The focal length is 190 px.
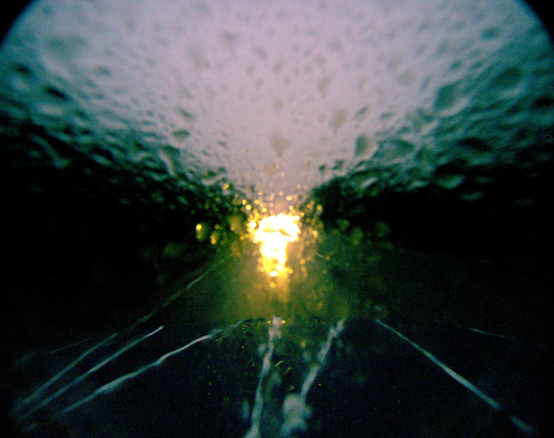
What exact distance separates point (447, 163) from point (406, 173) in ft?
24.3

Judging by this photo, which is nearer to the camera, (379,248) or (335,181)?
(379,248)

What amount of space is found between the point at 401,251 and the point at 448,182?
7.06 metres

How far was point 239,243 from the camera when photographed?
45.4 ft

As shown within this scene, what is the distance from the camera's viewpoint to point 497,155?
1171 centimetres

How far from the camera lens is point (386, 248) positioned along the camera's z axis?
10.4 meters

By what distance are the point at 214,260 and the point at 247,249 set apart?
269 centimetres

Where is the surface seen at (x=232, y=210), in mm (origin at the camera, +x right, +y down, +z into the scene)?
(-7170, -1608, 30612)

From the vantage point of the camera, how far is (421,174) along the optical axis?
551 inches

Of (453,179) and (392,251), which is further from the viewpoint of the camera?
(453,179)

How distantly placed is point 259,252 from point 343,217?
24754 mm

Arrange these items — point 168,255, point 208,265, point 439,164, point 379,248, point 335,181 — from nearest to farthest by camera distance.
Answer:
point 208,265, point 379,248, point 168,255, point 439,164, point 335,181

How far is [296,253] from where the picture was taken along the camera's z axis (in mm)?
9376

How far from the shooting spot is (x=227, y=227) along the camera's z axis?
28.7 metres

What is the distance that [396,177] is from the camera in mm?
23084

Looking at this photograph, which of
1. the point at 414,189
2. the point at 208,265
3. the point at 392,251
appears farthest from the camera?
the point at 414,189

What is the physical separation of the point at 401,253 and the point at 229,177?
66.3 meters

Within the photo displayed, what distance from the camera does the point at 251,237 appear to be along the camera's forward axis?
61.8 feet

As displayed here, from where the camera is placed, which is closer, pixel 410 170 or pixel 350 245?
pixel 350 245

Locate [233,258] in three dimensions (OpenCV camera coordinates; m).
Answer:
(-2.02, 1.68, 8.79)

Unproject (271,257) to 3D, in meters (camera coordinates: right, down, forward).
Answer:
(-0.30, 1.60, 8.64)

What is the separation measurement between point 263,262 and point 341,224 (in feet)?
82.3

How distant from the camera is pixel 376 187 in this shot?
29.1 meters
